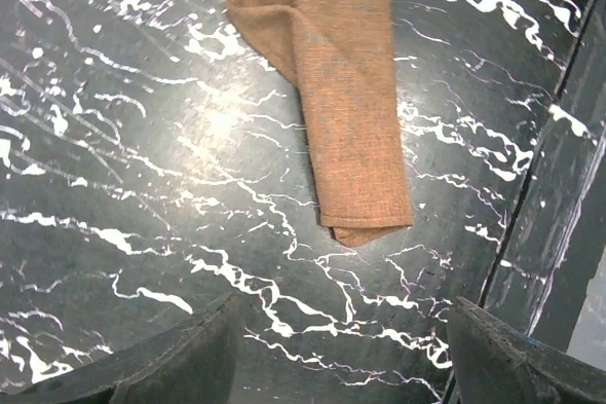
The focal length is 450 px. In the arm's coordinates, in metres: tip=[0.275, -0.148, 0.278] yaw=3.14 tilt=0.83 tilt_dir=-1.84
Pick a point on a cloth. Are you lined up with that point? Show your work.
Cloth: at (324, 38)
Spot straight below the gripper: (265, 247)
Error right in the image ≈ 0.044 m
Error up in the image ≈ 0.171 m
Image right, in the arm's axes = (cos(yaw), sin(yaw)) = (cos(3.14), sin(3.14)) = (-1.000, 0.002)
Image up, in the arm's axes = (-sin(yaw), cos(yaw)) = (-0.002, -1.000)
Move = error right · image right + error up · image up = 0.044 · (-1.000, 0.002) + 0.171 · (-0.002, -1.000) = (-0.044, -0.171) m
Target = tip + move = (0.275, -0.148) + (-0.044, -0.171) = (0.231, -0.319) m
Distance to move = √((-0.044)² + (-0.171)²) = 0.177 m
Lined up (within 0.02 m)? 0.177 ≥ 0.02, so no
